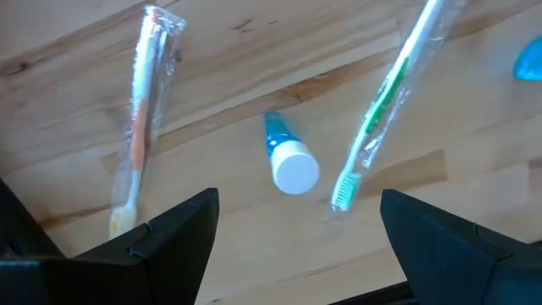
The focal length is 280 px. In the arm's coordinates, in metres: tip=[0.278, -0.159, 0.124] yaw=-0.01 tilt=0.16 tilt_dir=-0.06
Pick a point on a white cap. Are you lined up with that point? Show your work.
White cap: at (288, 163)
Spot straight below the gripper: (285, 176)
Error right in the picture ≈ 0.002 m
Error up in the picture ≈ 0.007 m
Picture right, in the arm's axes = (cos(yaw), sin(yaw)) = (cos(-0.01), sin(-0.01)) = (1.000, -0.010)
Picture up, in the arm's axes = (-sin(yaw), cos(yaw)) = (0.010, 1.000)
Move = error right · picture right + error up · picture up = 0.002 · (1.000, -0.010) + 0.007 · (0.010, 1.000) = (0.002, 0.007) m
Target = tip + move = (0.278, -0.159) + (0.002, 0.007) = (0.280, -0.152) m
Length of the move = √(0.002² + 0.007²) = 0.007 m
Lined up (within 0.02 m)? 0.007 < 0.02, so yes
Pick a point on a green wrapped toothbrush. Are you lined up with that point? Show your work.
Green wrapped toothbrush: at (385, 101)
Spot straight below the gripper: (285, 176)
Error right in the picture ≈ 0.091 m
Error up in the picture ≈ 0.022 m
Picture right, in the arm's axes = (cos(yaw), sin(yaw)) = (cos(-0.01), sin(-0.01)) = (1.000, -0.010)
Picture up, in the arm's axes = (-sin(yaw), cos(yaw)) = (0.010, 1.000)
Move = error right · picture right + error up · picture up = 0.091 · (1.000, -0.010) + 0.022 · (0.010, 1.000) = (0.091, 0.021) m
Target = tip + move = (0.278, -0.159) + (0.091, 0.021) = (0.369, -0.138) m
Length of the move = √(0.091² + 0.021²) = 0.093 m
Lined up (within 0.02 m)? 0.093 ≥ 0.02, so no
